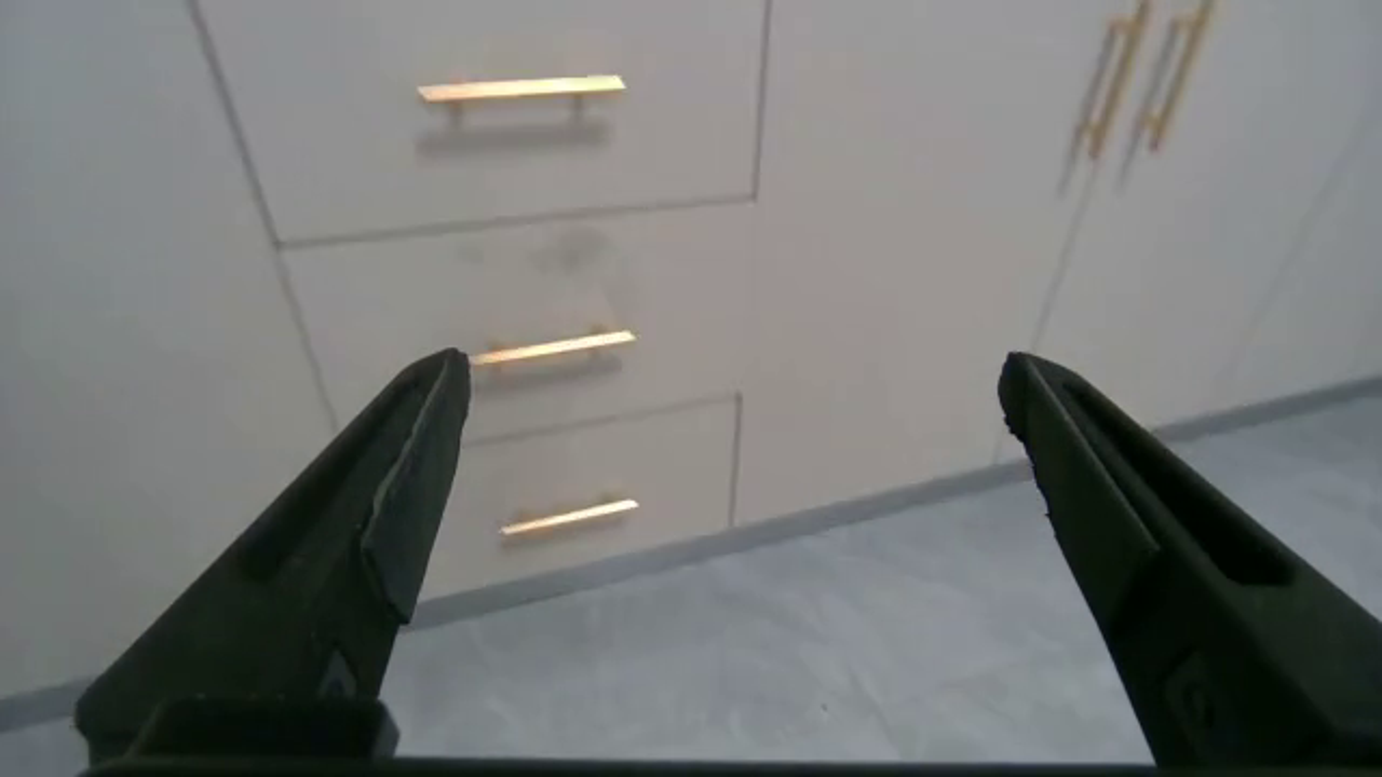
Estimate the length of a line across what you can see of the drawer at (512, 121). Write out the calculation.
Real size ≈ 38.4 cm
Endpoints: (240, 121), (754, 121)
Size in pixels = 754 - 240 = 514 px
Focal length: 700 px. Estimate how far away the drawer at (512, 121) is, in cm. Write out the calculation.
Distance from the camera = focal length × real size / size in pixels = 700 × 38.4 / 514 = 52.3 cm
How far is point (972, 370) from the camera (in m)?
0.89
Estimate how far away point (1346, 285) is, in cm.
110.9
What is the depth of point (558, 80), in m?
0.52
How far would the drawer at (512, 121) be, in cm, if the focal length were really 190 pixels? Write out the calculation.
Distance from the camera = focal length × real size / size in pixels = 190 × 38.4 / 514 = 14.2 cm
